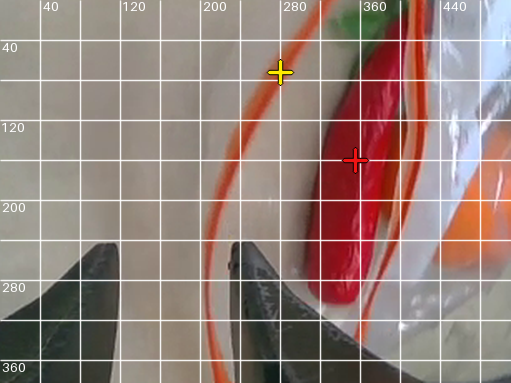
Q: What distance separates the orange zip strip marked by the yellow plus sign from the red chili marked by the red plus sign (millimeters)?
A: Approximately 50 mm.
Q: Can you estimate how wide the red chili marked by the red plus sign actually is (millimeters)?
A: About 29 mm across.
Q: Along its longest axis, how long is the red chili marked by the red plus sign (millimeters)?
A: Best guess, 116 mm.
